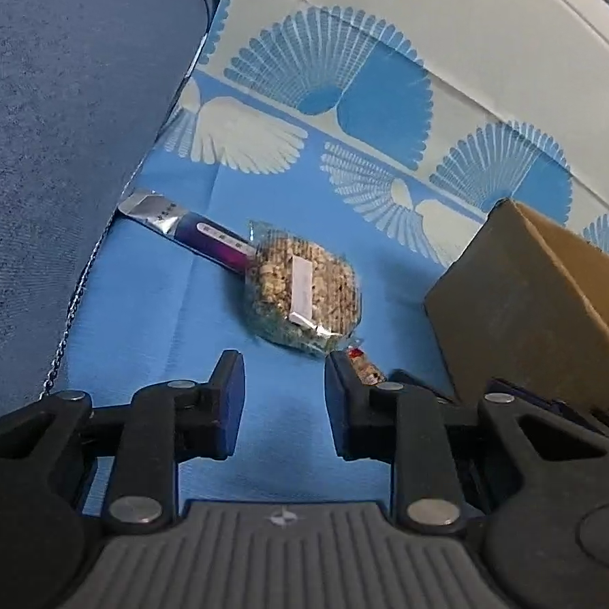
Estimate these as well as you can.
How far is the blue sheet @ (159, 315) from me, looking through this camera?
[a] 0.31 m
[b] 0.51 m
[a] 0.31 m
depth from camera for the snack @ (302, 300)
[a] 0.33 m
[b] 0.04 m
[c] 0.17 m
[d] 0.09 m
[a] 0.33 m
the snack @ (302, 300), width
[a] 0.14 m
[b] 0.08 m
[c] 0.03 m
[d] 0.05 m
[b] 0.08 m
